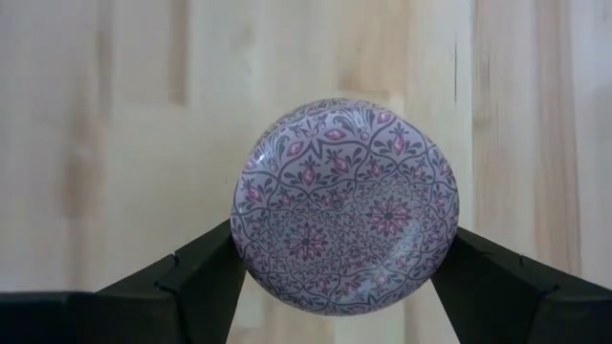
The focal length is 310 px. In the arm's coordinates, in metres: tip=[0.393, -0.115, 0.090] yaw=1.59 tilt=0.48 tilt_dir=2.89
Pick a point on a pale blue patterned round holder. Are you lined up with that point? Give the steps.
Pale blue patterned round holder: pixel (345, 208)
Where the gripper would land: (337, 228)
Offset right in the picture ≈ -0.005 m (measured parallel to the ground, though from here the point appears right of the landing spot)
Offset up in the picture ≈ 0.007 m
Picture right, in the arm's axes = (cos(yaw), sin(yaw)) = (cos(1.59), sin(1.59)) = (-0.019, 1.000)
Picture up, in the arm's axes = (-sin(yaw), cos(yaw)) = (-1.000, -0.019)
Move = offset right × picture right + offset up × picture up = -0.005 × (-0.019, 1.000) + 0.007 × (-1.000, -0.019) = (-0.007, -0.005) m
Goal = tip + move = (0.393, -0.115) + (-0.007, -0.005) = (0.386, -0.120) m
Distance to move = √((-0.007)² + (-0.005)²) = 0.009 m
Lined up (within 0.02 m)? 0.009 < 0.02, so yes
